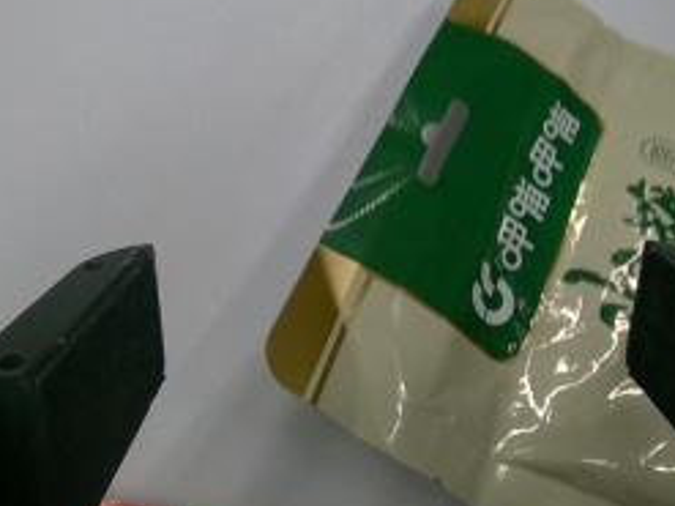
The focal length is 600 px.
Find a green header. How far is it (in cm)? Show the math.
Position in the image: (468, 206)
Opposite edges: (380, 131), (563, 234)
Apparent size = √((563 − 380)² + (234 − 131)²) = 210 px
Actual size ≈ 4.9 cm
Depth = focal length × actual size ÷ apparent size = 600 × 4.9 ÷ 210 = 14.0 cm
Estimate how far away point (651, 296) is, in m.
0.088
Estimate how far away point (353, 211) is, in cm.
11.9
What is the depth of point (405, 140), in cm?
12.8
